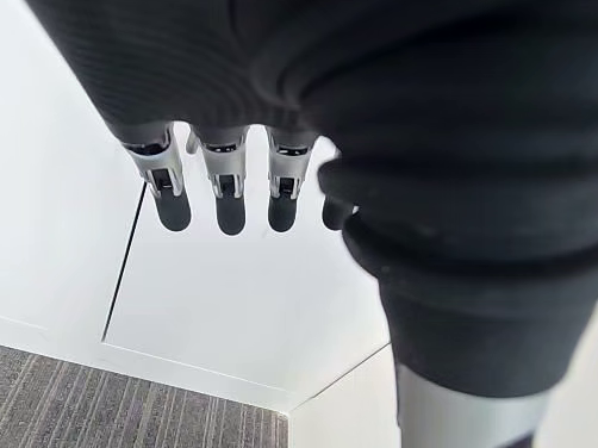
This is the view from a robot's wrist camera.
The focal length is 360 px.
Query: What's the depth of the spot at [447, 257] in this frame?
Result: Somewhere near 6 centimetres.
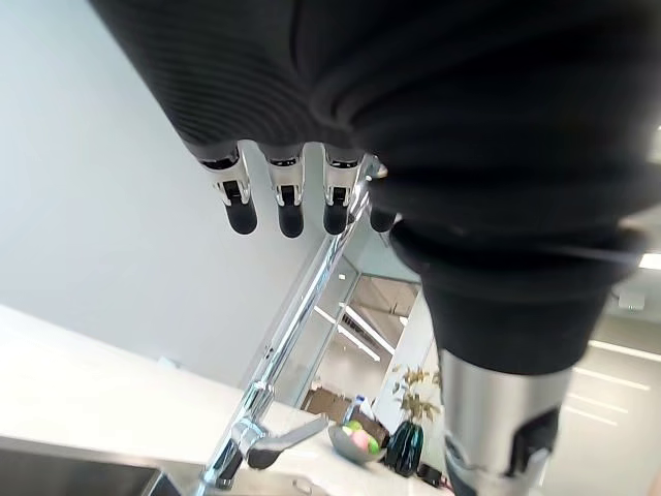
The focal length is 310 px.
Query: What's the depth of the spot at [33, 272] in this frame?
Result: Somewhere near 102 centimetres.
